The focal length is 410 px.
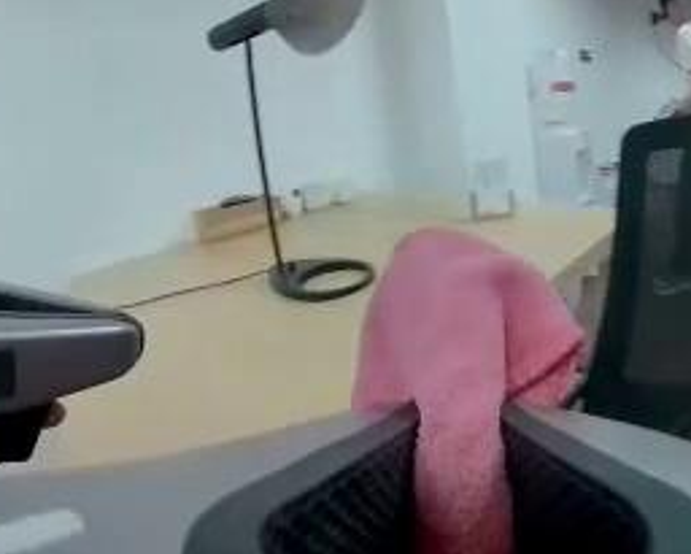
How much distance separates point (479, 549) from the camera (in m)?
0.093

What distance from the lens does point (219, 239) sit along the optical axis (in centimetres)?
118.7

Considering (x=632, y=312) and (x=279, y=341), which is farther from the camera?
(x=279, y=341)

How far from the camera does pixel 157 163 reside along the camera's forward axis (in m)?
1.163

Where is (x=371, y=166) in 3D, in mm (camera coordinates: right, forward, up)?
(88, 1559, 427)

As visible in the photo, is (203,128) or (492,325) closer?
(492,325)

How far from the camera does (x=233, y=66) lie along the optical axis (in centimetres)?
120.3

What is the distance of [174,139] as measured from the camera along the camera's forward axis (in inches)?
46.02

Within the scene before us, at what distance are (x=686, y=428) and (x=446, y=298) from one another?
0.491 meters

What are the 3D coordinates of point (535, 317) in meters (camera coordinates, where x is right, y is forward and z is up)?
(0.053, 0.109, -0.013)

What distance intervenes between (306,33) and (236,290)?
459mm

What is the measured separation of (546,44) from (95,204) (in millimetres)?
2450

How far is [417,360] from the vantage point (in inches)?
4.34

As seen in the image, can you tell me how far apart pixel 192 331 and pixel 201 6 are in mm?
1011

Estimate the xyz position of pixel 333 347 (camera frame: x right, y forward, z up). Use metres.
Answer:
(-0.016, 0.515, -0.085)

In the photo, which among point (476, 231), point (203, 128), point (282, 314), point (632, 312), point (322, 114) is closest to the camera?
point (632, 312)

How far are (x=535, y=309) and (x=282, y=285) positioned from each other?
0.621m

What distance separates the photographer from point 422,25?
4.535 ft

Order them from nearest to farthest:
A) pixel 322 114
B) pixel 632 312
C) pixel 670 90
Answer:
pixel 632 312
pixel 322 114
pixel 670 90

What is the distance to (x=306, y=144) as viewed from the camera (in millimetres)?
1403

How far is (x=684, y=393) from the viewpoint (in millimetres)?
373

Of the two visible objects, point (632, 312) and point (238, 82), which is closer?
point (632, 312)

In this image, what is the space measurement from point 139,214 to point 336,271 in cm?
72.0
